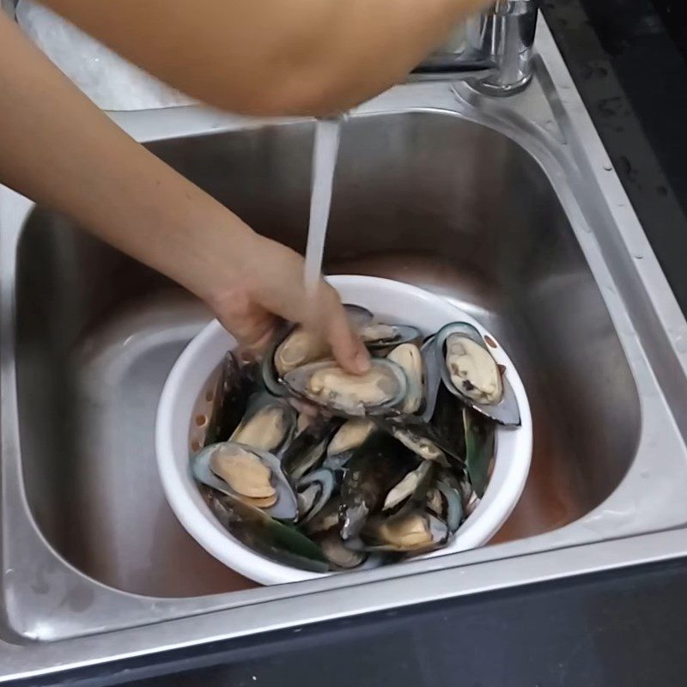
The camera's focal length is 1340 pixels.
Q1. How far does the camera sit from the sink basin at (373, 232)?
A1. About 1090 millimetres.

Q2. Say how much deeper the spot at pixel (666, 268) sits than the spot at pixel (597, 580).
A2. Looks like 126 millimetres.

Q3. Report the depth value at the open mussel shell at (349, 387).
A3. It's roughly 927 millimetres from the lens.

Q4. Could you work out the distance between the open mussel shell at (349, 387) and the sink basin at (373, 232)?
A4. Looks like 203 millimetres.

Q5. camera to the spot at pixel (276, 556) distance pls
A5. 876 millimetres or so.

